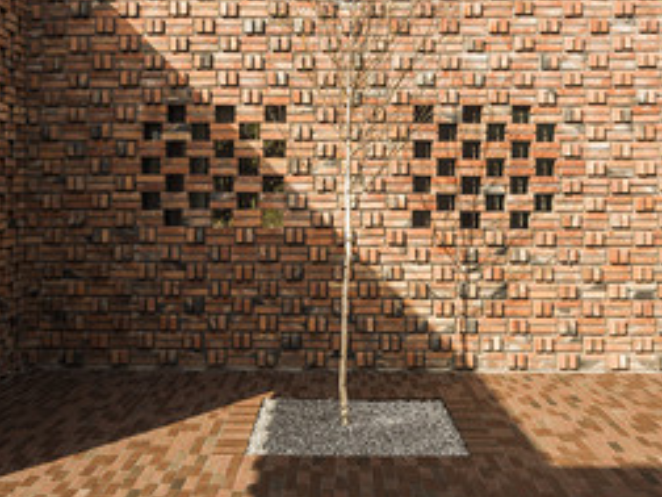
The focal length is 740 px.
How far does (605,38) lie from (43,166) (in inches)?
200

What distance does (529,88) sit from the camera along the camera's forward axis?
246 inches

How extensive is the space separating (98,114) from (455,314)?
3.61 meters

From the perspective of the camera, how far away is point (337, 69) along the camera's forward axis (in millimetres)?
5973

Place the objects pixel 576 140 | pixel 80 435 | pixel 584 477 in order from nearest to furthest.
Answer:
pixel 584 477, pixel 80 435, pixel 576 140

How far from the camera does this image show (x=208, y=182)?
667cm

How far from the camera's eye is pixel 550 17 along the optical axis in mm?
6183

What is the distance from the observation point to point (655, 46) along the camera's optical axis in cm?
607

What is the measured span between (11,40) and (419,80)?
343 centimetres

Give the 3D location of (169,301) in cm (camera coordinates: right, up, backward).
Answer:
(-136, -45, -679)

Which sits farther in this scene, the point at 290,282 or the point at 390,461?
the point at 290,282

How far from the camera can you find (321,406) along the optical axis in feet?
18.4

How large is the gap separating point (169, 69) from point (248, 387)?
2.85 metres

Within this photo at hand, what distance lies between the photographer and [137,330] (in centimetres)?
684

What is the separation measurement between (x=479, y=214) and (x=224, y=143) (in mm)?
2348

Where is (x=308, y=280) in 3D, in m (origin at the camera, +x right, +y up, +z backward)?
(-0.15, -0.27, -6.63)

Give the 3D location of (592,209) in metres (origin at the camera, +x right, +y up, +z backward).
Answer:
(2.35, 0.35, -6.25)

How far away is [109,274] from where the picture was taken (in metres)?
6.83

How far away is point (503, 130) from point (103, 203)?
3.58 meters

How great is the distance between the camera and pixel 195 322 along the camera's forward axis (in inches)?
267

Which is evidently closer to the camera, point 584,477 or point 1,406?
point 584,477

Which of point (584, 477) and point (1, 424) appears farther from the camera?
point (1, 424)

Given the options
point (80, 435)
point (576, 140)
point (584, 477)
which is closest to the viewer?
point (584, 477)
